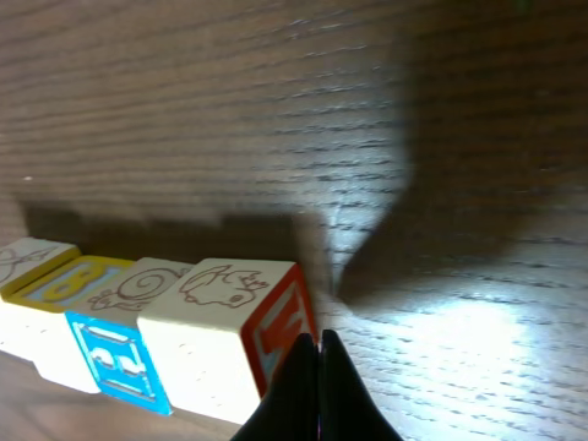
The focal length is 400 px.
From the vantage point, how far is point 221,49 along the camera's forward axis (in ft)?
0.297

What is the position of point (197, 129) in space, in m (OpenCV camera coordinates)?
(-0.024, -0.023, 0.103)

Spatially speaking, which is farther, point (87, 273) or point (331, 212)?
point (87, 273)

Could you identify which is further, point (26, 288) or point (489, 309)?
point (26, 288)

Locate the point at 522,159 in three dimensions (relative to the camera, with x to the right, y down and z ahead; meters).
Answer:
(0.043, -0.011, 0.073)

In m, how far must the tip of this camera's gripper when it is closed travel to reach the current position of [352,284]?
0.022

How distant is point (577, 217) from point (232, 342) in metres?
0.073

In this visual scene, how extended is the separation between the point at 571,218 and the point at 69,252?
152mm

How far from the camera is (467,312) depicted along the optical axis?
3.60 inches

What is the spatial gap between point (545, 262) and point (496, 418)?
0.048 m

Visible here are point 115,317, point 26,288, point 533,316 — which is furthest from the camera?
point 26,288

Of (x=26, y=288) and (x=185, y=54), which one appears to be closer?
(x=185, y=54)

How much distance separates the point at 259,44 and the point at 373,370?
9.0 cm

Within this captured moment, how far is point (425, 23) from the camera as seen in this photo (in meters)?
0.071

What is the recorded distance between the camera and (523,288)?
8.3cm

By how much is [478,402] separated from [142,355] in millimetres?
87

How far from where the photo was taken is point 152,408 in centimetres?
11.2

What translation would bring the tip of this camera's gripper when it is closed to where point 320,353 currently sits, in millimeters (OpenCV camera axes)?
(2, -7, -14)

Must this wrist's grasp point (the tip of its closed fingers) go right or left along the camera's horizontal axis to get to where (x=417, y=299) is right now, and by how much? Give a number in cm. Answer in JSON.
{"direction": "right", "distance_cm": 2.6}

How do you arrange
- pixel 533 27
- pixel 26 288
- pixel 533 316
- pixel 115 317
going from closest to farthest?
1. pixel 533 27
2. pixel 533 316
3. pixel 115 317
4. pixel 26 288

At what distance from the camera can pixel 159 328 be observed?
0.307 ft

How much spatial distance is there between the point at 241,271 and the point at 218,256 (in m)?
0.015

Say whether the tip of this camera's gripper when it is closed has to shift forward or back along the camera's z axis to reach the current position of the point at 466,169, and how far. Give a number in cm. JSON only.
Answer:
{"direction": "back", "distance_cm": 1.7}

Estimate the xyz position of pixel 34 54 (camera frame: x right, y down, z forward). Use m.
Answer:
(-0.075, -0.048, 0.117)

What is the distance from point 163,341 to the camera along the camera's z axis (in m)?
0.095

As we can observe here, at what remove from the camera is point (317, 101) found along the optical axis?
8.6 centimetres

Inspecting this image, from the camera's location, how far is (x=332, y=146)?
89mm
